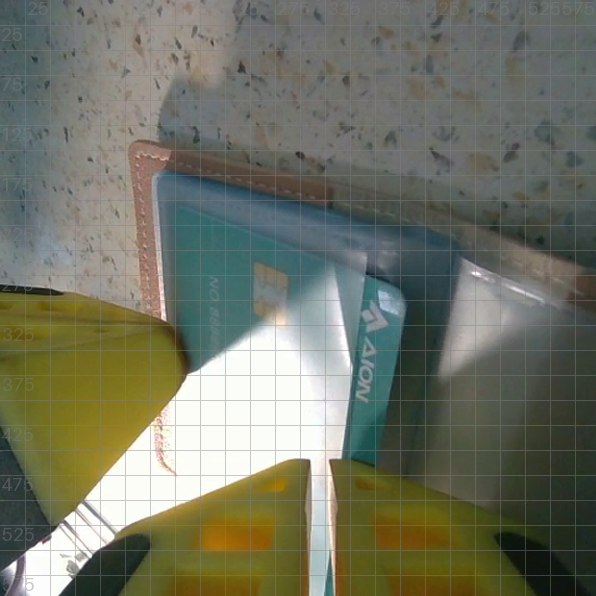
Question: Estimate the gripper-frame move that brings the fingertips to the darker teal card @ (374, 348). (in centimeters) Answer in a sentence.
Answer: The fingertips need to go 0.8 cm right, 3.2 cm up and 0.3 cm back.

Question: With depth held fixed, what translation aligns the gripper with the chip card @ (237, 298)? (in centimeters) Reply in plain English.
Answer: Needs 1.6 cm left and 3.1 cm up to point at the chip card @ (237, 298).

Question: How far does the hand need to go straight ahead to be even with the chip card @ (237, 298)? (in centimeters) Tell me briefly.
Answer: 1.7 cm ahead.

